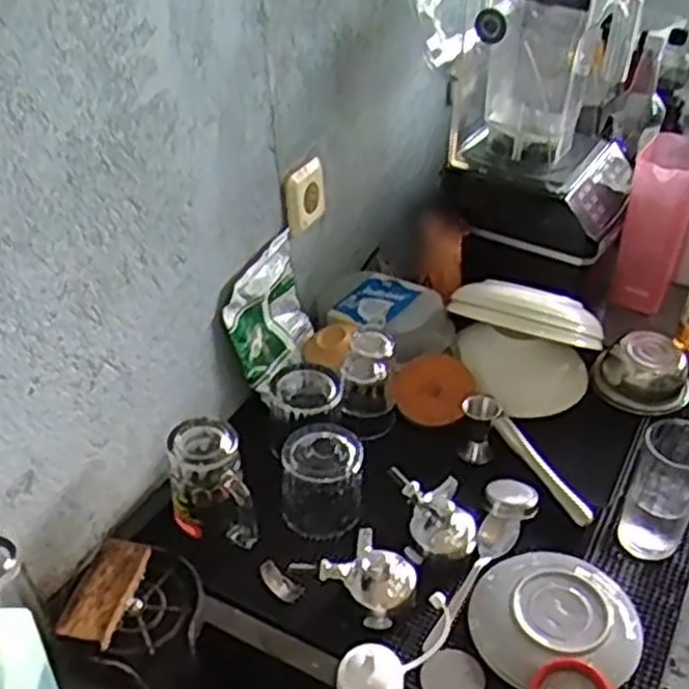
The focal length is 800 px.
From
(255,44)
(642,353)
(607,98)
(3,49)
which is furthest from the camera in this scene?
(607,98)

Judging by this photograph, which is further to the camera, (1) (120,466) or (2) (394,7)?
(2) (394,7)

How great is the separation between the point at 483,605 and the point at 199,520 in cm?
30.1

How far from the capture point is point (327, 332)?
3.368ft

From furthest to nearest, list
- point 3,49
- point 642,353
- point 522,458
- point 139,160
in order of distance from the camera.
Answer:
point 642,353 > point 522,458 > point 139,160 > point 3,49

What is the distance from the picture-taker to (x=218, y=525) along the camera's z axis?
833 mm

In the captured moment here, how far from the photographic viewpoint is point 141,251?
770 mm

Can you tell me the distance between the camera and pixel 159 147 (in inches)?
29.39

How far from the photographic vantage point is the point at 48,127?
62.8 centimetres

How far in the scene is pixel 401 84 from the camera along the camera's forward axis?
3.873 ft

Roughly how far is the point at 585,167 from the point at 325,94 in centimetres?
41.6

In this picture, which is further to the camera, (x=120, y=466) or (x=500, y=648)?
(x=120, y=466)

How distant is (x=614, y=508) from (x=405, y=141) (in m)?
0.647

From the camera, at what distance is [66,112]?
25.21 inches

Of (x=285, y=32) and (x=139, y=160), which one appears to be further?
(x=285, y=32)

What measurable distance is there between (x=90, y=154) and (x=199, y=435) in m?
0.285

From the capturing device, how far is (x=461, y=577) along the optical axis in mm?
820

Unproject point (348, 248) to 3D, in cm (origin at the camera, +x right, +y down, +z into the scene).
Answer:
(0.6, -13.7, 116.7)

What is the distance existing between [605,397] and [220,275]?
0.524 meters

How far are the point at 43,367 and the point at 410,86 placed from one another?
2.406 ft

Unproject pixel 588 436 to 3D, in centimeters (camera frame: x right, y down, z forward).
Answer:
(31.4, 11.8, 101.8)

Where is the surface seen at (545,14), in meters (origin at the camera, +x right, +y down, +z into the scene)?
(0.263, -0.431, 1.064)

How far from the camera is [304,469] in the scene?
808mm
